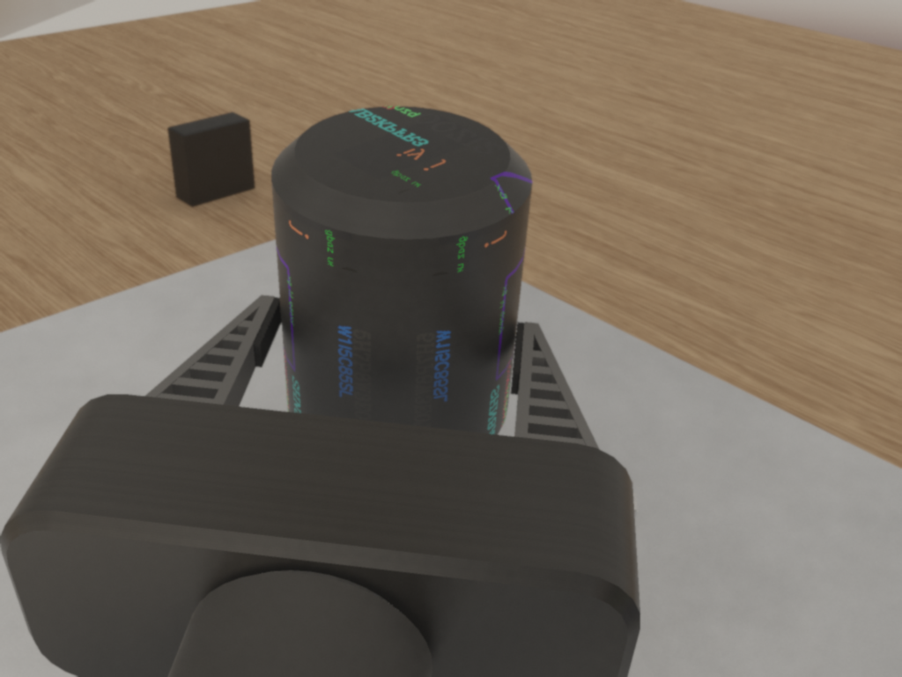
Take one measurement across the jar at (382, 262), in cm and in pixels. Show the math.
Actual size ≈ 6.2 cm
Edges: (277, 251), (522, 277)
Apparent size = √((522 - 277)² + (277 - 251)²) = 246 px
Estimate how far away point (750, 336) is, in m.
2.194
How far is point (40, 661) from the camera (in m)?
0.305
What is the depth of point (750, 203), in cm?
284.4
